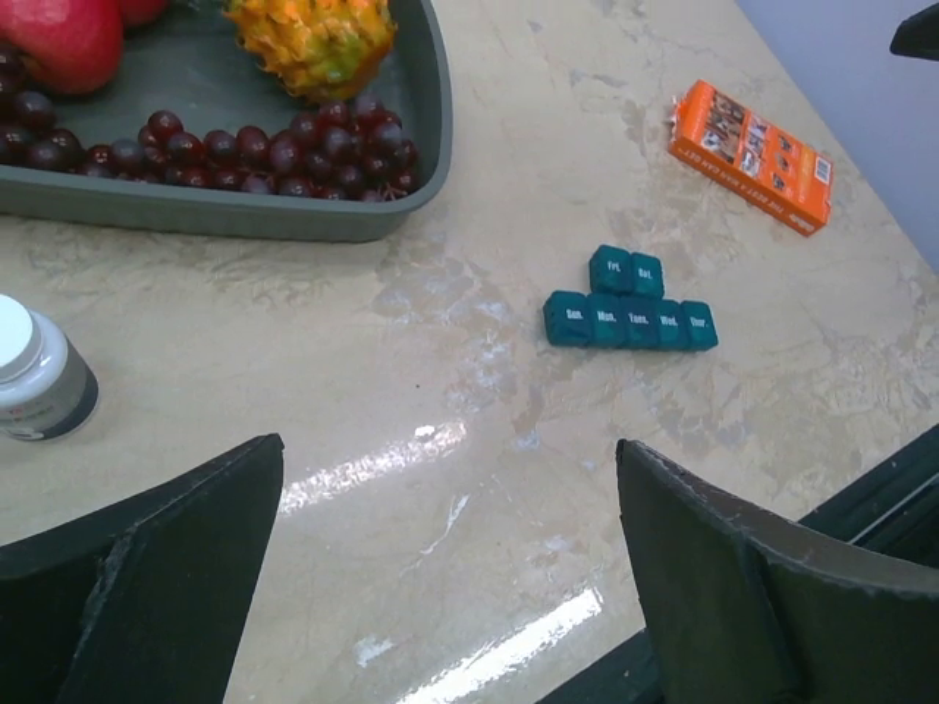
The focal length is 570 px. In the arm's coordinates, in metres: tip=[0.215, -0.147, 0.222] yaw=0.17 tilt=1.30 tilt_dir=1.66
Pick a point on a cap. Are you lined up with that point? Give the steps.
Cap: at (21, 336)
Going straight down, the gripper lands at: (356, 550)
Error right in the picture ≈ -0.158 m
Error up in the picture ≈ 0.070 m
Picture right, in the arm's axes = (cos(yaw), sin(yaw)) = (cos(0.17), sin(0.17)) = (0.986, 0.169)
Picture up, in the arm's axes = (-sin(yaw), cos(yaw)) = (-0.169, 0.986)
Move = error right * picture right + error up * picture up = -0.158 * (0.986, 0.169) + 0.070 * (-0.169, 0.986) = (-0.168, 0.042) m
Target = tip + move = (0.215, -0.147) + (-0.168, 0.042) = (0.047, -0.105) m
Distance to move = sqrt((-0.168)^2 + 0.042^2) = 0.173 m
Lined up (within 0.02 m)? 0.173 >= 0.02, so no
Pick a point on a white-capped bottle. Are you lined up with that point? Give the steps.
White-capped bottle: at (47, 382)
Going straight down, the gripper lands at: (356, 550)
Error right in the picture ≈ -0.153 m
Error up in the picture ≈ 0.059 m
Picture right, in the arm's axes = (cos(yaw), sin(yaw)) = (cos(0.17), sin(0.17)) = (0.986, 0.169)
Picture up, in the arm's axes = (-sin(yaw), cos(yaw)) = (-0.169, 0.986)
Move = error right * picture right + error up * picture up = -0.153 * (0.986, 0.169) + 0.059 * (-0.169, 0.986) = (-0.161, 0.032) m
Target = tip + move = (0.215, -0.147) + (-0.161, 0.032) = (0.054, -0.115) m
Distance to move = sqrt((-0.161)^2 + 0.032^2) = 0.164 m
Lined up (within 0.02 m)? 0.164 >= 0.02, so no
